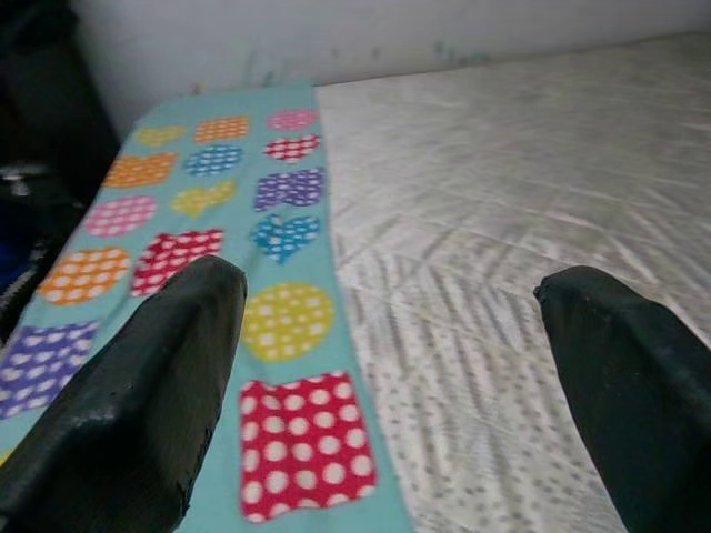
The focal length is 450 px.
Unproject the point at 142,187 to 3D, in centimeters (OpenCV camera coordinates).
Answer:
(-43.6, -14.8, 91.4)

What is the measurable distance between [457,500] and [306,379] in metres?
0.203

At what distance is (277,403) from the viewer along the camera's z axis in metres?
0.493

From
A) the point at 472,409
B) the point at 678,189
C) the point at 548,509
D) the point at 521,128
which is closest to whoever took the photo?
the point at 548,509

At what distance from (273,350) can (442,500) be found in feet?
0.838

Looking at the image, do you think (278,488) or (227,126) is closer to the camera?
(278,488)

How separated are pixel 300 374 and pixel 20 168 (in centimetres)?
93.5

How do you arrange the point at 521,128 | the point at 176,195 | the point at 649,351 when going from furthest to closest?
the point at 521,128 > the point at 176,195 > the point at 649,351

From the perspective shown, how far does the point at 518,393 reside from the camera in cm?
48.5

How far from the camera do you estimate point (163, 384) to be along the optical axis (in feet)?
0.202

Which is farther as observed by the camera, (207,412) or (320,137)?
(320,137)

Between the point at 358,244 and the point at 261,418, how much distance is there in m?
0.323

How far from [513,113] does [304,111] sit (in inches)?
20.25

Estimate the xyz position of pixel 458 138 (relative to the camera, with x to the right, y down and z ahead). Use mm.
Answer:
(220, -264, 975)

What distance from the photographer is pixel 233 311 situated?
0.093 metres

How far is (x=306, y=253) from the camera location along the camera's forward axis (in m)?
0.700

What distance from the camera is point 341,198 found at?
32.65 inches

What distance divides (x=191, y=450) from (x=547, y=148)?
95.9cm

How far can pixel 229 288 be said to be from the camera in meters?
0.090

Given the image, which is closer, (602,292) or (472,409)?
(602,292)

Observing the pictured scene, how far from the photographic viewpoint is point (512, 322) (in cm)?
56.2

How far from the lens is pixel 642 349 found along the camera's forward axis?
0.225ft

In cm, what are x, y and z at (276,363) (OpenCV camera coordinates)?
(-9.7, 12.4, 53.8)
